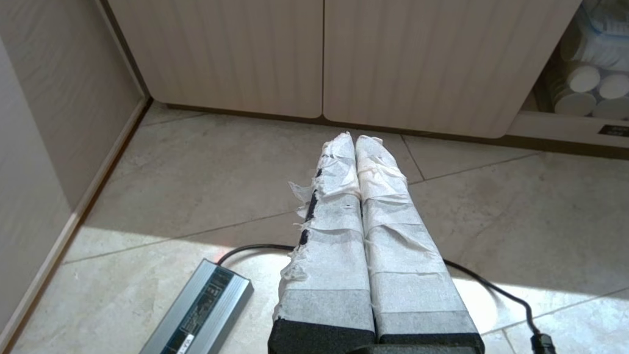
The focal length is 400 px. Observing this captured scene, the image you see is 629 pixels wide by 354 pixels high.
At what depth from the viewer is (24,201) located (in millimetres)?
726

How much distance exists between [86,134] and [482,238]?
2.860 feet

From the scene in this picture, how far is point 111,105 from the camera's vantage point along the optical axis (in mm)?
948

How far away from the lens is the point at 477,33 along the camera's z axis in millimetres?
720

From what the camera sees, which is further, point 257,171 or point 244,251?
point 257,171

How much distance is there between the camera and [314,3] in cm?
72.5

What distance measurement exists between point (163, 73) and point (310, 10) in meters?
0.406

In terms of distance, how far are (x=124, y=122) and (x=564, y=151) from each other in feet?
3.571

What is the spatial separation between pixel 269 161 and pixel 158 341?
45.7 cm

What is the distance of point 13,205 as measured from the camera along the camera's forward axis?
707 mm

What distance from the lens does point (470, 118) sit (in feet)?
2.949

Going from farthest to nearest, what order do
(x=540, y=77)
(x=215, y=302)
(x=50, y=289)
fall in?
1. (x=540, y=77)
2. (x=50, y=289)
3. (x=215, y=302)

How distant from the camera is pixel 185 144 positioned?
101.7 centimetres

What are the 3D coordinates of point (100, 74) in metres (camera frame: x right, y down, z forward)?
(-0.470, -0.226, 0.887)

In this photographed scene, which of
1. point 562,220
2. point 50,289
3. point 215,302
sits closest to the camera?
point 215,302

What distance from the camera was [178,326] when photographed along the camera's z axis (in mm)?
698

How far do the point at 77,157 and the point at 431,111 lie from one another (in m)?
0.769

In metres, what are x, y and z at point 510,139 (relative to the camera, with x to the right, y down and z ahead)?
(0.482, -0.092, 0.980)

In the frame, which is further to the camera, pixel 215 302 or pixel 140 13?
pixel 140 13

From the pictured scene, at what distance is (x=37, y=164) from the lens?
745 mm

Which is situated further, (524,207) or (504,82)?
(524,207)

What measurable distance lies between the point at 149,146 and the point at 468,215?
781 mm

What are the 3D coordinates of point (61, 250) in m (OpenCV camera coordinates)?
(-0.513, 0.150, 0.824)
